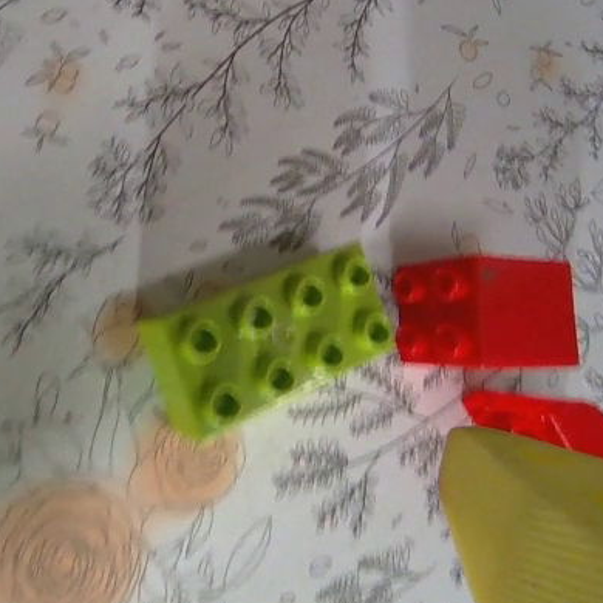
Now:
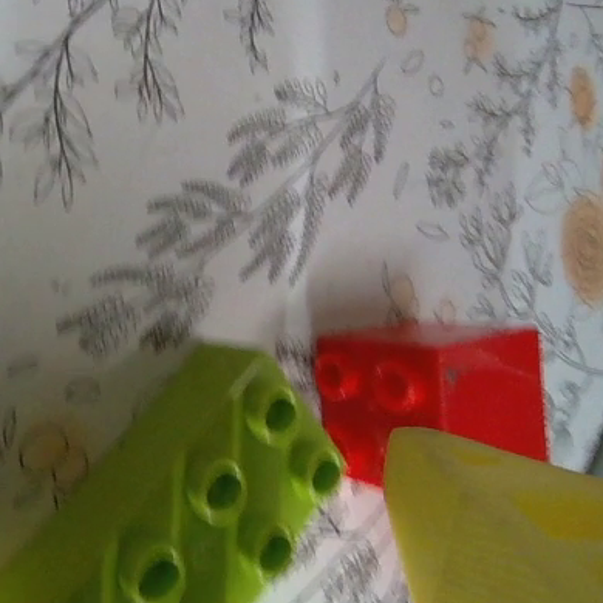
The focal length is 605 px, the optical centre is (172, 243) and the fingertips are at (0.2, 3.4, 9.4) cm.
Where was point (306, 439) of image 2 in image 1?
[368, 308]
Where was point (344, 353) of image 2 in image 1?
[414, 271]
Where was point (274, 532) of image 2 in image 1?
[332, 342]
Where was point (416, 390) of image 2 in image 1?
[461, 285]
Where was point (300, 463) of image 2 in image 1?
[361, 321]
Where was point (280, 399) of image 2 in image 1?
[358, 265]
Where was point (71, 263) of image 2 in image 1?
[230, 189]
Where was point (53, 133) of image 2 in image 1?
[222, 111]
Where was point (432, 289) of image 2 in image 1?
[497, 249]
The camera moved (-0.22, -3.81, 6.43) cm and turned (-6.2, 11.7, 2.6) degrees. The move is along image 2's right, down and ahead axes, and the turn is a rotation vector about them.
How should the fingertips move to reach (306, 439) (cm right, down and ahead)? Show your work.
Match in image 1: (368, 308)
Lens distortion: small
With the camera's turn undone = (368, 308) rotated by (6.2, -11.7, -2.6) degrees = (239, 235)
Disparity in y = 235 − 439 = -204 px
Pixels from centre = 235 − 243 = -8 px
Depth = (focal length × move down − pixels from centre × move ahead) / disparity = (605 × (-3.81) − (-8) × 6.43) / (-204) = (-2305.05 − (-51.44)) / (-204) = -2253.61 / (-204) = 11.0 cm
Right of the camera = (x − centre x) × depth / focal length = (306 − 172) × 11.0 / 605 = 2.4 cm
Down from the camera = (y − centre y) × depth / focal length = (439 − 243) × 11.0 / 605 = 3.6 cm
Offset = (right, down, depth) − fingertips = (2.4, 3.6, 11.0) − (0.2, 3.4, 9.4) = (2.2, 0.2, 1.6) cm
If I closed now, would that point be between the fingertips? maybe
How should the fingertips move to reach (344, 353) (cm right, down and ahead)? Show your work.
Match in image 1: (414, 271)
Lens distortion: small
With the camera's turn undone = (414, 271) rotated by (6.2, -11.7, -2.6) degrees = (280, 198)
Disparity in y = 198 − 353 = -155 px
Pixels from centre = 198 − 243 = -45 px
Depth = (focal length × move down − pixels from centre × move ahead) / disparity = (605 × (-3.81) − (-45) × 6.43) / (-155) = (-2305.05 − (-289.35)) / (-155) = -2015.7 / (-155) = 13.0 cm
Right of the camera = (x − centre x) × depth / focal length = (344 − 172) × 13.0 / 605 = 3.7 cm
Down from the camera = (y − centre y) × depth / focal length = (353 − 243) × 13.0 / 605 = 2.4 cm
Offset = (right, down, depth) − fingertips = (3.7, 2.4, 13.0) − (0.2, 3.4, 9.4) = (3.5, -1.0, 3.6) cm
If I closed now, would that point be between the fingertips? no
